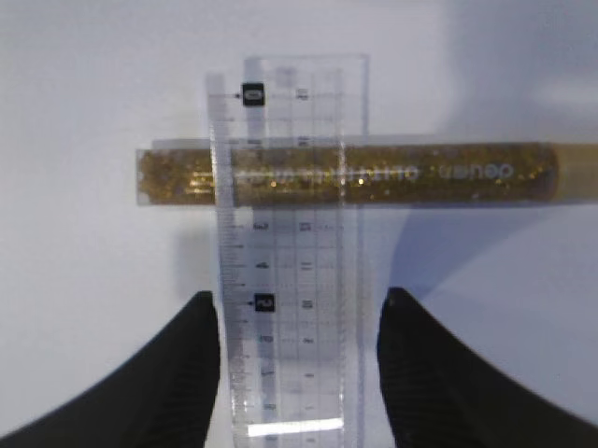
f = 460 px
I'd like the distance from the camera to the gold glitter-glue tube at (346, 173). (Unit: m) 0.107 meters
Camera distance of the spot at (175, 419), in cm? 8.1 centimeters
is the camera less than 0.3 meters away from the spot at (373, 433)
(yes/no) yes
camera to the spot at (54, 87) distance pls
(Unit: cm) 11.9 centimeters
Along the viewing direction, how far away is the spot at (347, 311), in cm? 13.1 centimeters
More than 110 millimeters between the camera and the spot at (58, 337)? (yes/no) yes
